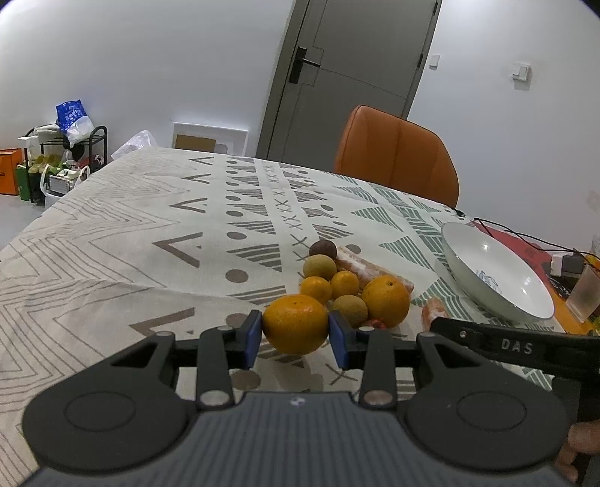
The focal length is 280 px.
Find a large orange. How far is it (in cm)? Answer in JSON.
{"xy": [294, 321], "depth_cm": 14.1}
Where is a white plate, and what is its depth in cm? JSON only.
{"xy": [490, 272], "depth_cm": 34.7}
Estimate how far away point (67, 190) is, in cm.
111.4
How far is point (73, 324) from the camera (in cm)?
13.6
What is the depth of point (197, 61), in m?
1.246
